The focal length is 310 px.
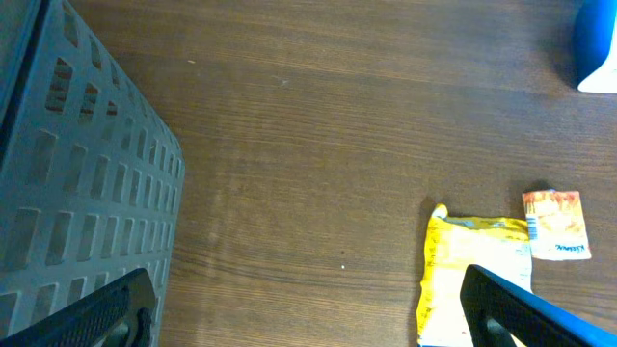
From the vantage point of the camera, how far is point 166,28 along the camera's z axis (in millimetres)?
428

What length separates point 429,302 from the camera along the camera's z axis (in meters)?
0.339

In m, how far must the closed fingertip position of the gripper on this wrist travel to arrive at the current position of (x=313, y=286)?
0.278

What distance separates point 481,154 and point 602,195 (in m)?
0.151

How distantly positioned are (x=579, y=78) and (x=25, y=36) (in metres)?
0.551

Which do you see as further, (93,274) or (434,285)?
(434,285)

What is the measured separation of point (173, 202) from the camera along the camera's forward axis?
35.6cm

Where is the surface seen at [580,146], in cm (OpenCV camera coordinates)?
(34.3, -3.5, 39.0)

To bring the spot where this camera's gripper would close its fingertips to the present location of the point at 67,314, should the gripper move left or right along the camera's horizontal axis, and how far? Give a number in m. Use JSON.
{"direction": "left", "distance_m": 0.050}

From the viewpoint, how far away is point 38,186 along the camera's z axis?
0.151 meters

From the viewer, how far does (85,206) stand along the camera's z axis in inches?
7.47

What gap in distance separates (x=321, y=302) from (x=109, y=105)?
0.924ft

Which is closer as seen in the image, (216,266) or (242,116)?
(216,266)

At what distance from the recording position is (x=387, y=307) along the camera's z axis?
0.352 m

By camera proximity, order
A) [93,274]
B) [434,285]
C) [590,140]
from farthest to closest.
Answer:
1. [590,140]
2. [434,285]
3. [93,274]

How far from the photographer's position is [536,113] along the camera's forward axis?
400mm

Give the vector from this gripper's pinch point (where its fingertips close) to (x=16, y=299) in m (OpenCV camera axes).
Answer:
(-0.135, 0.024, 0.049)

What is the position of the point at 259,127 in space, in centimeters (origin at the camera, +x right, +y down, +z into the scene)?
(-6.2, -5.9, 39.7)

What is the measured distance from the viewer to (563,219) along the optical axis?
34.3 cm

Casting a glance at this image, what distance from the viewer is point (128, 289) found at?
0.271 feet

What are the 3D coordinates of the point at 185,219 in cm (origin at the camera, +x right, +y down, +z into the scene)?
(-14.7, 5.4, 37.3)

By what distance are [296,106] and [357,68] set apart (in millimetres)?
96

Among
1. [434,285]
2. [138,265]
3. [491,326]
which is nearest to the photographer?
[491,326]

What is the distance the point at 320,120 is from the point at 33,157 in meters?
0.298

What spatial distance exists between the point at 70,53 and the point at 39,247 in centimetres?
10.2

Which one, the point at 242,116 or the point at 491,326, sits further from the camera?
the point at 242,116

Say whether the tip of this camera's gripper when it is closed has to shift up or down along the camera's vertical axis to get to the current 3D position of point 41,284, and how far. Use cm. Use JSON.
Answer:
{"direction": "down", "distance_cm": 2.3}
